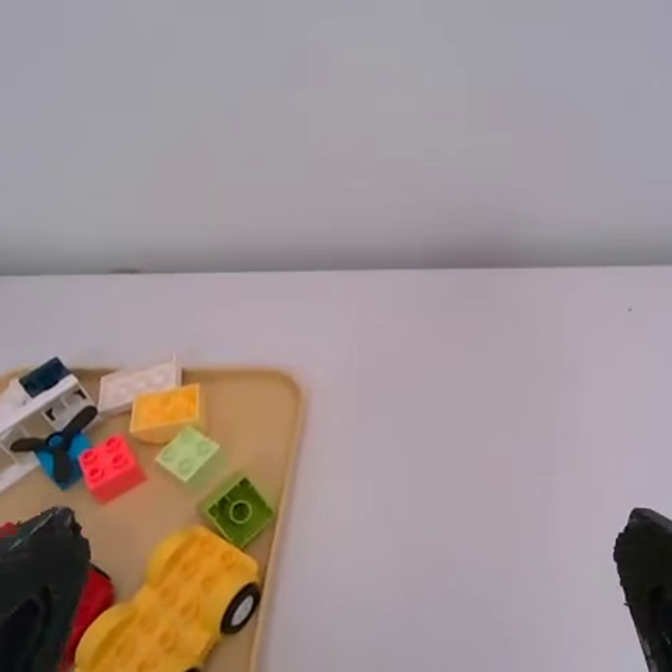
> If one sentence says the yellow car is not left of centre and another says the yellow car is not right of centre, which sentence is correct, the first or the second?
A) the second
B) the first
A)
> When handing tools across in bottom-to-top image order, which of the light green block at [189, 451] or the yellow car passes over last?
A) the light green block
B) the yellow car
A)
